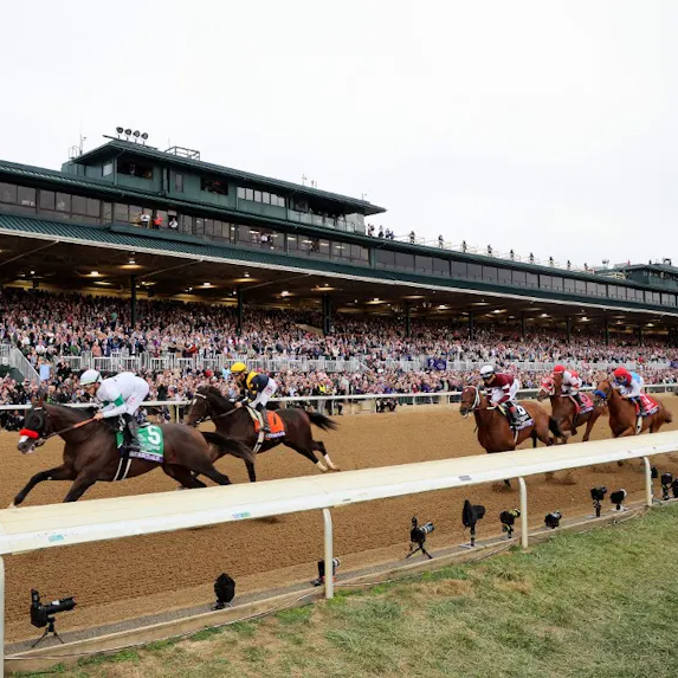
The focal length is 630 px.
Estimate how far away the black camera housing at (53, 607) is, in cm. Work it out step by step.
Opposite edges: (30, 605), (76, 605)
Actual span ≈ 27.6 cm
Apparent span = 76 - 30 = 46 px
Depth = focal length · actual span / apparent span = 630 · 27.6 / 46 = 378.0 cm
